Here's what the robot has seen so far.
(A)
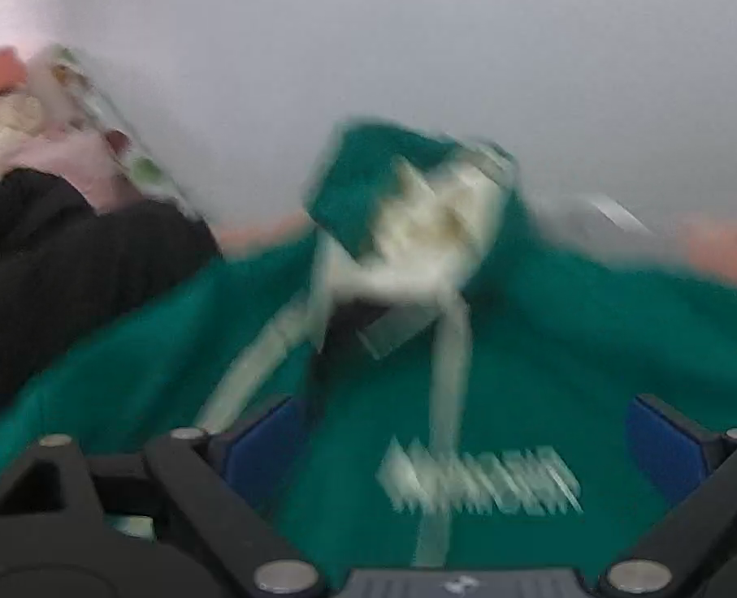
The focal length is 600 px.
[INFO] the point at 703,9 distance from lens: 108.7 cm.
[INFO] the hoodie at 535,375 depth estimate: 34.5 cm.
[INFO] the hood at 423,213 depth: 45.0 cm.
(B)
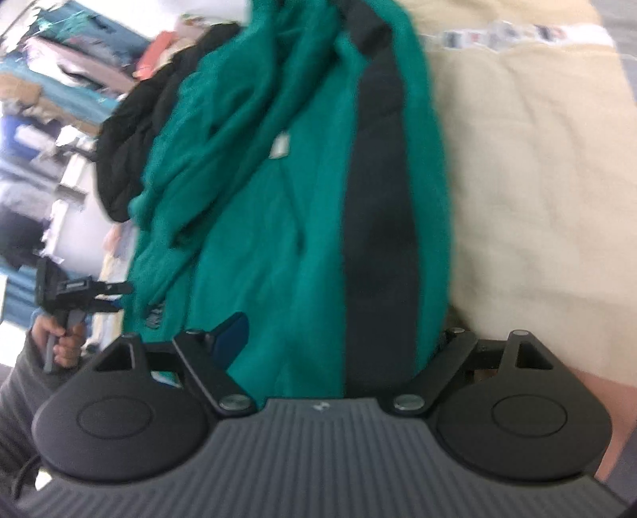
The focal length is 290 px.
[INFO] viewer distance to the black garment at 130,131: 68.8 cm.
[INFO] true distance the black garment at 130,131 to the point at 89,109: 91.8 cm.
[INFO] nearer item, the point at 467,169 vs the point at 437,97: The point at 467,169.
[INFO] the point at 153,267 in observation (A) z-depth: 53.4 cm.
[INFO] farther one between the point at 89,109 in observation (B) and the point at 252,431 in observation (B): The point at 89,109 in observation (B).
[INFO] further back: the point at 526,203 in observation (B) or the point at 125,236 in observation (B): The point at 125,236 in observation (B).
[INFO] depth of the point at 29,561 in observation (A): 5.8 cm.
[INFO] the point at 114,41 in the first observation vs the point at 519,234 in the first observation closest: The point at 519,234 in the first observation.
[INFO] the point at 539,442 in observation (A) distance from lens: 30.9 cm.
